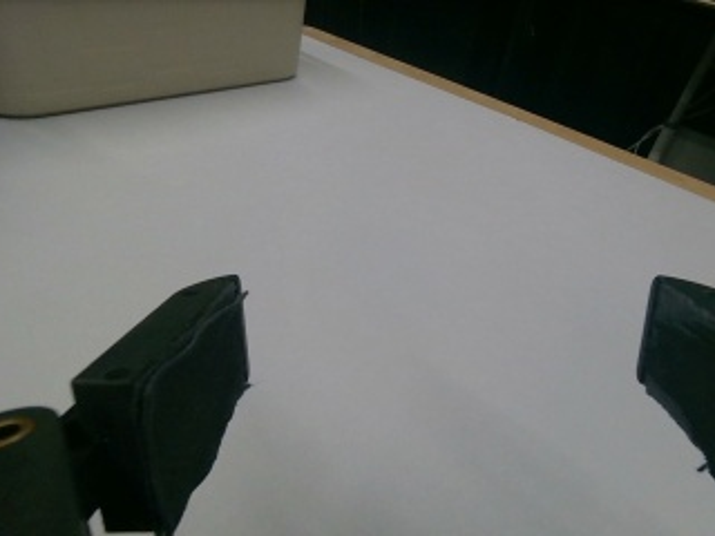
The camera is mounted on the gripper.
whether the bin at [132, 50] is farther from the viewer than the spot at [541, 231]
yes
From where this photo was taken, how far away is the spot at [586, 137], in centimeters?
49.4 centimeters or so.
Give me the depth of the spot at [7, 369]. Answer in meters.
About 0.175 meters from the camera.
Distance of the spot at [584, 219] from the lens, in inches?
It's roughly 12.2 inches from the lens.
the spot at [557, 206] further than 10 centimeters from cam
yes
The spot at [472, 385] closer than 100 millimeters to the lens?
no
